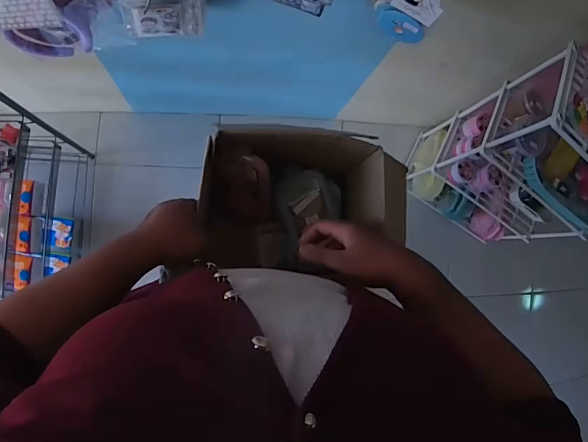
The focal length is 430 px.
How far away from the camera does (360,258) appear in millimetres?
473

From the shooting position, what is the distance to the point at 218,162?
0.591 metres

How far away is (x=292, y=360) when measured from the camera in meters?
0.235

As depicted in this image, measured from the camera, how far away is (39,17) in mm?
431

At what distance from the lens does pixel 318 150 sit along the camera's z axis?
0.569m

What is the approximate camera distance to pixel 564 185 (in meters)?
0.914

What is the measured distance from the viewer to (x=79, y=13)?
47.8 centimetres

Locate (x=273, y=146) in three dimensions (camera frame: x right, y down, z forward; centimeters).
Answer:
(-2.6, -9.9, 56.4)

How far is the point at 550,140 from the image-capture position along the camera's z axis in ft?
2.738

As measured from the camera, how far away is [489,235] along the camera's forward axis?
1323 millimetres
